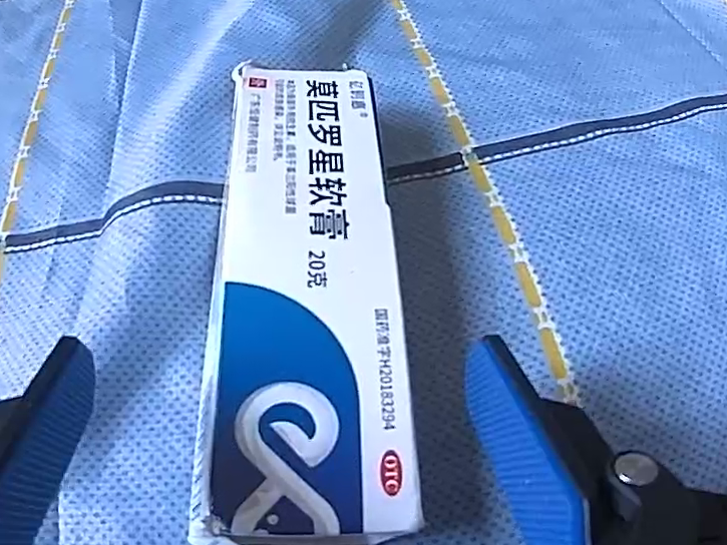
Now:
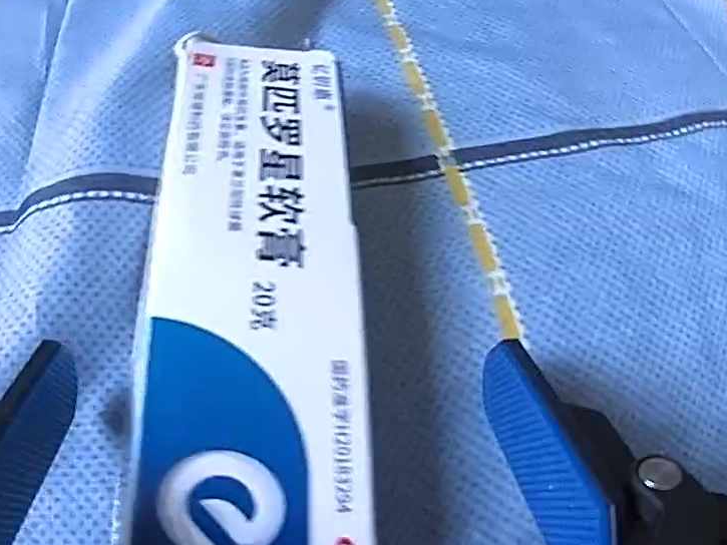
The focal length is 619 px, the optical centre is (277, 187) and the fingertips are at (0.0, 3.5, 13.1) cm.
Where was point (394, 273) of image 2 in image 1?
[427, 247]
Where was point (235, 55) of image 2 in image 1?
[283, 78]
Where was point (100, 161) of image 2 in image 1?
[174, 172]
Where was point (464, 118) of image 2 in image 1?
[483, 120]
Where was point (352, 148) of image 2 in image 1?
[387, 150]
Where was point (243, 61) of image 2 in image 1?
[290, 82]
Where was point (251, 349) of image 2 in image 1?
[307, 301]
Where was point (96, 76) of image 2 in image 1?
[164, 105]
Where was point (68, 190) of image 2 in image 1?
[148, 197]
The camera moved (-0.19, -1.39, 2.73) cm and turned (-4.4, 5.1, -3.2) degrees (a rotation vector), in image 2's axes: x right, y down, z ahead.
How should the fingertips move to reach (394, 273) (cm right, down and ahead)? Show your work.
Same point in image 1: (427, 247)
Lens distortion: small
With the camera's turn undone = (427, 247) rotated by (4.4, -5.1, 3.2) degrees = (367, 205)
Parallax in y = 205 - 273 = -68 px
Pixels from centre = 205 - 187 = 18 px
Depth = (focal length * move down - pixels from centre * move ahead) / parallax = (619 * (-1.39) - 18 * 2.73) / (-68) = (-860.41 - 49.14) / (-68) = -909.55 / (-68) = 13.4 cm
Right of the camera = (x - centre x) * depth / focal length = (394 - 277) * 13.4 / 619 = 2.5 cm
Down from the camera = (y - centre y) * depth / focal length = (273 - 187) * 13.4 / 619 = 1.9 cm
From the fingertips = (right, down, depth) - fingertips = (2.5, 1.9, 13.4) - (0.0, 3.5, 13.1) = (2.5, -1.6, 0.3) cm
Would closing now pinch that exact spot? maybe
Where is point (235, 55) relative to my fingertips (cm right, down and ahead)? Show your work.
Same point in image 1: (283, 78)
Lens distortion: small
With the camera's turn undone = (283, 78) rotated by (4.4, -5.1, 3.2) degrees = (235, 27)
Parallax in y = 27 - 55 = -28 px
Pixels from centre = 27 - 187 = -160 px
Depth = (focal length * move down - pixels from centre * move ahead) / parallax = (619 * (-1.39) - (-160) * 2.73) / (-28) = (-860.41 - (-436.8)) / (-28) = -423.61 / (-28) = 15.1 cm
Right of the camera = (x - centre x) * depth / focal length = (235 - 277) * 15.1 / 619 = -1.0 cm
Down from the camera = (y - centre y) * depth / focal length = (55 - 187) * 15.1 / 619 = -3.2 cm
From the fingertips = (right, down, depth) - fingertips = (-1.0, -3.2, 15.1) - (0.0, 3.5, 13.1) = (-1.0, -6.7, 2.0) cm
Would closing now pinch that exact spot? no
